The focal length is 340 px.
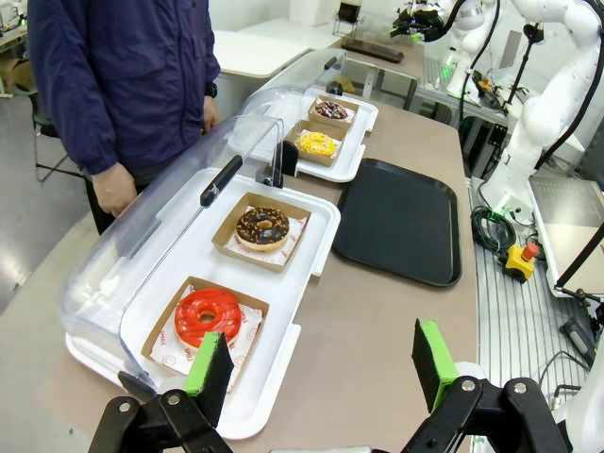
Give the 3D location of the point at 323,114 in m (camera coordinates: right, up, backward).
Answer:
(0.040, 0.361, -0.900)

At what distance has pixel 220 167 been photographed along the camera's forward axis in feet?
1.403

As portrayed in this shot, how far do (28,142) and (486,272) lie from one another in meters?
3.280

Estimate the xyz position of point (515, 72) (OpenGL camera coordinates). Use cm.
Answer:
(173.8, 144.6, -223.8)

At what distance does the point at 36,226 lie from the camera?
1593 millimetres

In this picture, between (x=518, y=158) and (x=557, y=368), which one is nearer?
(x=557, y=368)

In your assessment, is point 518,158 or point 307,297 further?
point 518,158

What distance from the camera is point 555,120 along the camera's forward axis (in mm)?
738

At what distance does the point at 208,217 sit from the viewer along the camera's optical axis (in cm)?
61.2

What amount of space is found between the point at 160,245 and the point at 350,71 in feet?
10.507

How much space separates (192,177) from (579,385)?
0.921 meters

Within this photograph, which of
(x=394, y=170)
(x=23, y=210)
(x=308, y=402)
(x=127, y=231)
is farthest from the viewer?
(x=23, y=210)

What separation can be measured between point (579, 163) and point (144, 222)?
3.976 metres

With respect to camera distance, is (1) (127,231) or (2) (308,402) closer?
(1) (127,231)

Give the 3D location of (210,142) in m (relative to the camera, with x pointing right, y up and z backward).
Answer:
(-0.145, 0.151, -0.477)

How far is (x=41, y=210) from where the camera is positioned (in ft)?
5.496

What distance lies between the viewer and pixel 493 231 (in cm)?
92.8

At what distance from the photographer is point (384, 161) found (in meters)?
0.855

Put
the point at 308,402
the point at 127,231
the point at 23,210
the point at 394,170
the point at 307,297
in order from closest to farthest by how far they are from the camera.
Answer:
the point at 127,231 → the point at 308,402 → the point at 307,297 → the point at 394,170 → the point at 23,210

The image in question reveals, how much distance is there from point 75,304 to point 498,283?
2.946 feet

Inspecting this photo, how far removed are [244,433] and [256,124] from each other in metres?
0.446

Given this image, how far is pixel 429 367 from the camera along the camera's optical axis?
116mm

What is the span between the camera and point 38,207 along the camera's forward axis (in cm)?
169.4
